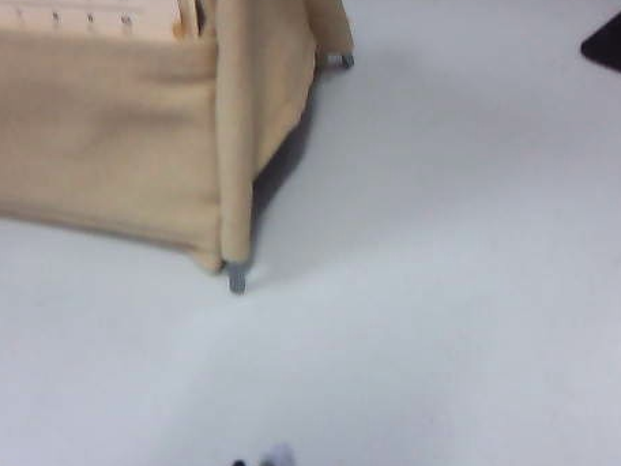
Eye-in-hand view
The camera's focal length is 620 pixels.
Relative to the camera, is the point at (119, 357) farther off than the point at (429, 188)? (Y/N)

N

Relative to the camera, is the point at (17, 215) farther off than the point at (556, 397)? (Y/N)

Y

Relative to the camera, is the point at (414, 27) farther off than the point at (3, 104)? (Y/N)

Y

